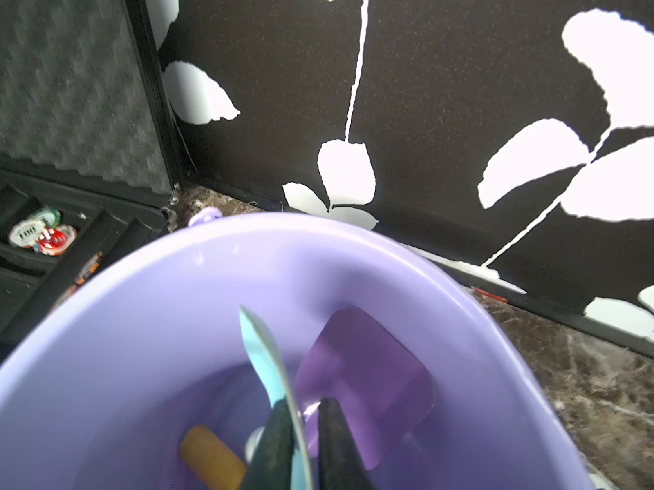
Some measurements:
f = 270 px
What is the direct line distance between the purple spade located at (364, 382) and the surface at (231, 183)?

The distance from the purple spade located at (364, 382) to the surface at (231, 183) is 0.343 m.

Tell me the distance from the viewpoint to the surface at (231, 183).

The surface at (231, 183) sits 0.412 m from the camera.

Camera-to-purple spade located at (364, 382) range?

The purple spade located at (364, 382) has a depth from the camera of 0.162 m.

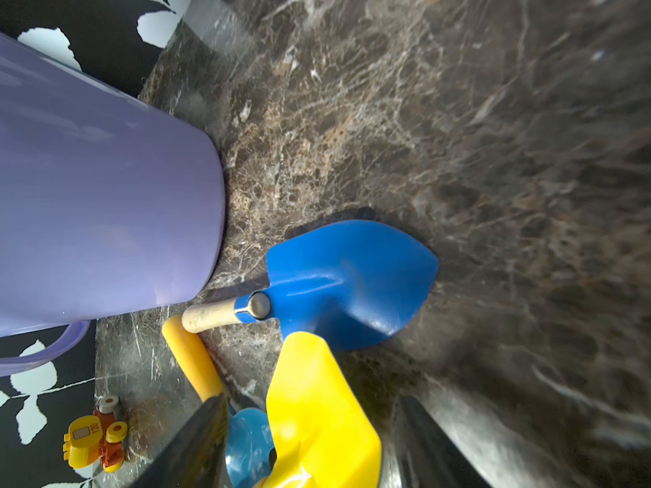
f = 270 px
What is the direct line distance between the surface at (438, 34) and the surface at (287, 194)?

The distance from the surface at (438, 34) to the surface at (287, 194) is 0.106 m.

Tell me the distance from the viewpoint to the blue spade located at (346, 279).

The blue spade located at (346, 279) sits 0.134 m from the camera.

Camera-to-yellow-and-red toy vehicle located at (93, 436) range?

The yellow-and-red toy vehicle located at (93, 436) has a depth from the camera of 0.381 m.

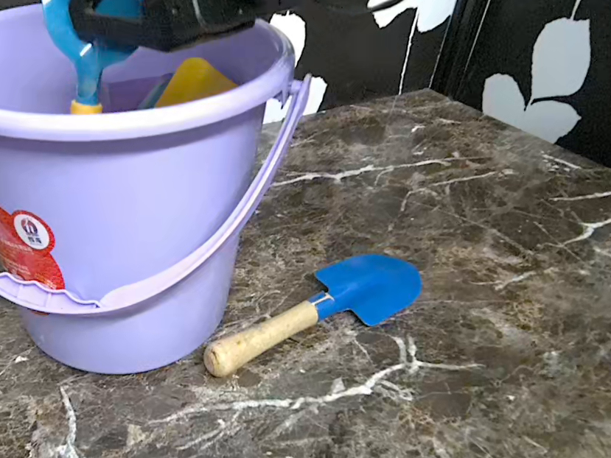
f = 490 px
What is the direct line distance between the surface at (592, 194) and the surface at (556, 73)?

The distance from the surface at (592, 194) to the surface at (556, 73) is 0.236 m.

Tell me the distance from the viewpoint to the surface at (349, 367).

The surface at (349, 367) sits 0.352 m from the camera.

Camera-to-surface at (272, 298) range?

The surface at (272, 298) has a depth from the camera of 0.396 m.

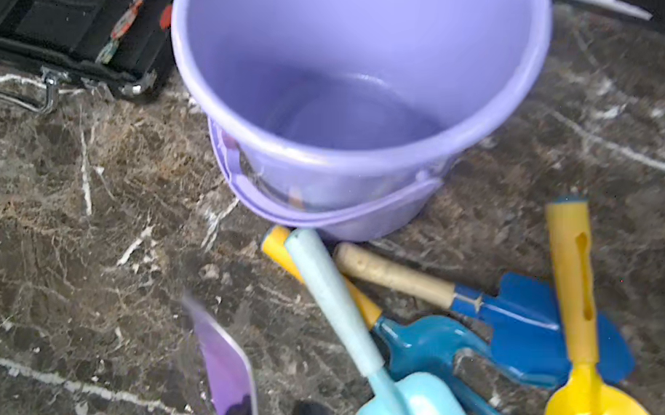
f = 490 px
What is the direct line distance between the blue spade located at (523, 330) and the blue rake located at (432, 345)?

The distance from the blue spade located at (523, 330) to the blue rake located at (432, 345) is 0.065 m.

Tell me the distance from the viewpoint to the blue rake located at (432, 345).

The blue rake located at (432, 345) sits 0.374 m from the camera.

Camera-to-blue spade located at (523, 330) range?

The blue spade located at (523, 330) has a depth from the camera of 0.379 m.

